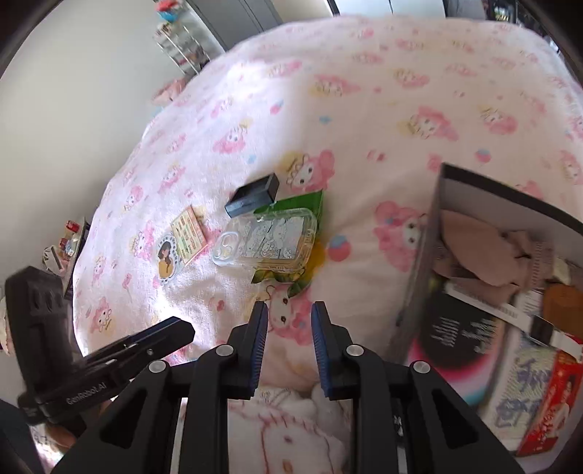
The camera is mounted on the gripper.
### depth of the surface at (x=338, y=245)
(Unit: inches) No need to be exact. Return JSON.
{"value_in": 10}

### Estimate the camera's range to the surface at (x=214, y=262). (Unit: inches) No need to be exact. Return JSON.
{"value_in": 12}

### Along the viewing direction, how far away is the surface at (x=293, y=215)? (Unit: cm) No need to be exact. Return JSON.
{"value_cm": 25}

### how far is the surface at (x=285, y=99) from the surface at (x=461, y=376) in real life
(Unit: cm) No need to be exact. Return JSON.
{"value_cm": 48}

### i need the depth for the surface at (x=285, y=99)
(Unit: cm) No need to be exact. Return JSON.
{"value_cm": 36}

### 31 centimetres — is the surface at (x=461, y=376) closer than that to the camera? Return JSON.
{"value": true}

